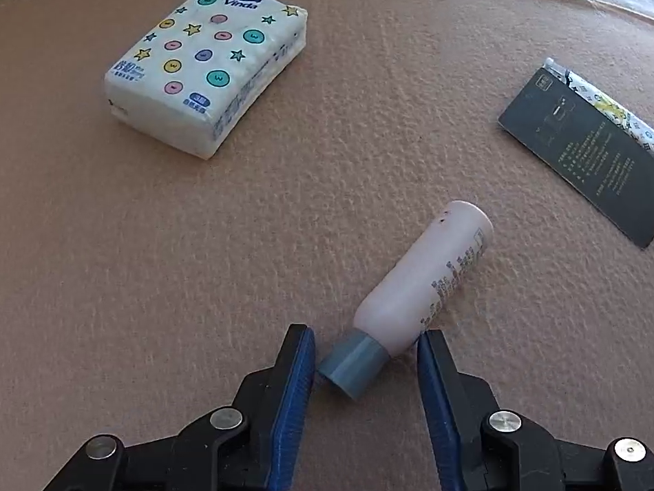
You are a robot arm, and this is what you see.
Is the width of the blue-grey cap above 3 cm?
A: Yes
B: No
B
Let me check the distance from the star-print tissue pack located at [204, 67] to the pink mat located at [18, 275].
A: 10.5 cm
B: 7.1 cm
C: 15.4 cm
A
Distance from camera: which is greater, the star-print tissue pack or the blue-grey cap?
A: the star-print tissue pack
B: the blue-grey cap
A
Can you tell whether the pale pink bottle is broader than 4 cm?
A: No
B: Yes
A
How far off is the pale pink bottle from whoever took this picture?
A: 7.5 cm
B: 4.5 cm
C: 12.5 cm
C
